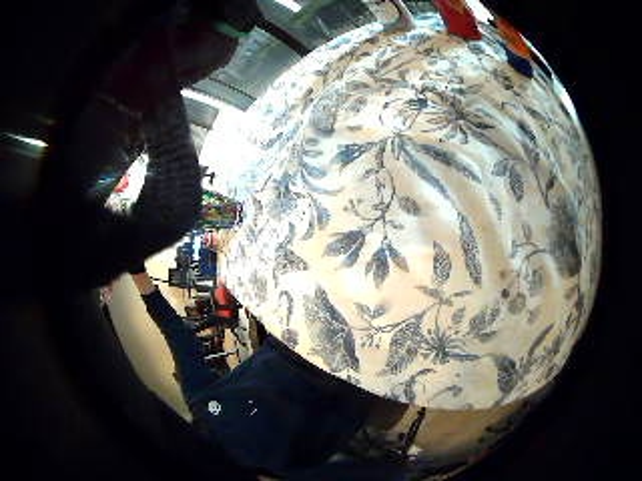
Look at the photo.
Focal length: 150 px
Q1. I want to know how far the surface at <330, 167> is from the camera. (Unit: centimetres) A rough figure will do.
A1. 17

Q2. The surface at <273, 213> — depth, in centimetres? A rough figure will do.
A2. 23

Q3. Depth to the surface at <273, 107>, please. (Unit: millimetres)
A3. 352

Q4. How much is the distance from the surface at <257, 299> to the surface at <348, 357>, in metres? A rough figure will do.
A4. 0.17

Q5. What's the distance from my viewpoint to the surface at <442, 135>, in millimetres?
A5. 100

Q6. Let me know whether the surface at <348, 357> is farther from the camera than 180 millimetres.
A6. No.

